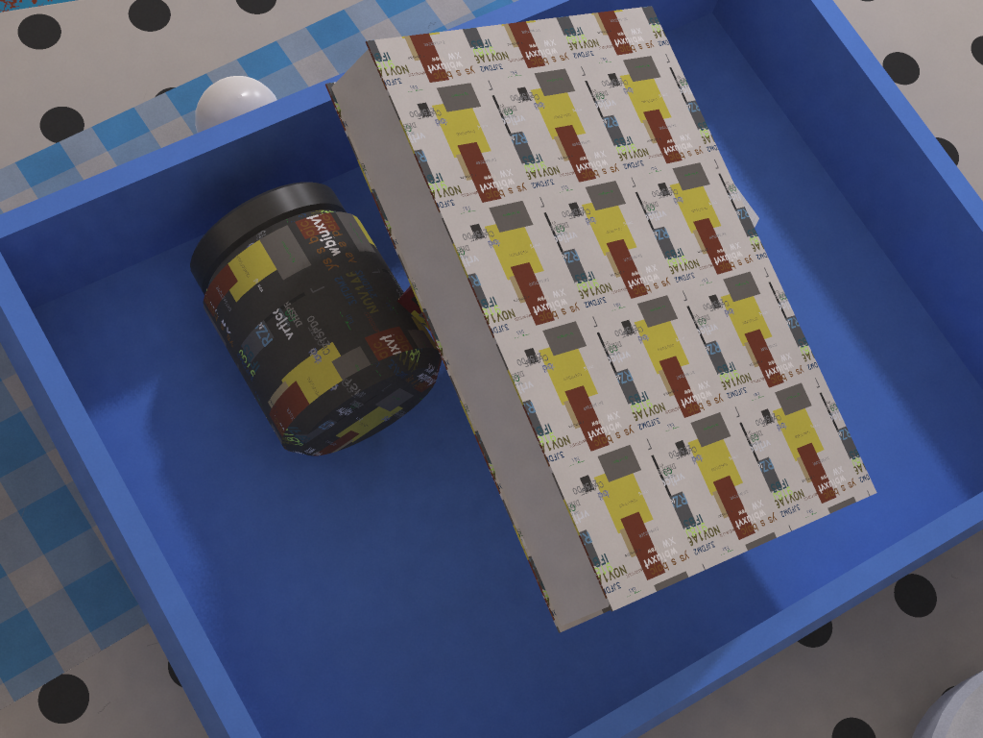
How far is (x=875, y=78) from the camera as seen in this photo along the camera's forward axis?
758 millimetres

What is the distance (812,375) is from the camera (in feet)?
2.247

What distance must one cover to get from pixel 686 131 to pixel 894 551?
0.634ft

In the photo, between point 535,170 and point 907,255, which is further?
point 907,255

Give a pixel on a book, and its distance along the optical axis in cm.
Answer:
(597, 300), 63.3 cm

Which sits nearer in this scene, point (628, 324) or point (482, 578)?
point (628, 324)

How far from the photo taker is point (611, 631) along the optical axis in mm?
709

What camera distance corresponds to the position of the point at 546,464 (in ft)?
1.952

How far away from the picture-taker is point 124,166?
680 mm

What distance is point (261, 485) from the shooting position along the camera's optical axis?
27.98 inches

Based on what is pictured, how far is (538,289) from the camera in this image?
61.8 cm

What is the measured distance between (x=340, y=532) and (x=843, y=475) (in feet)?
0.697

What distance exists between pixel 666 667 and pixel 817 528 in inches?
3.84

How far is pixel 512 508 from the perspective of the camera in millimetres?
616

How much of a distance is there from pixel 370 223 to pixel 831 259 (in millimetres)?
224

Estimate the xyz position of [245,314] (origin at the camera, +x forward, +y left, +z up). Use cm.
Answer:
(67.4, 10.0, 2.2)

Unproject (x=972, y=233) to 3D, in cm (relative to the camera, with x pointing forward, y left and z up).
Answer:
(74.0, -21.5, 6.1)

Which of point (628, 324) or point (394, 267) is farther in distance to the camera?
point (394, 267)
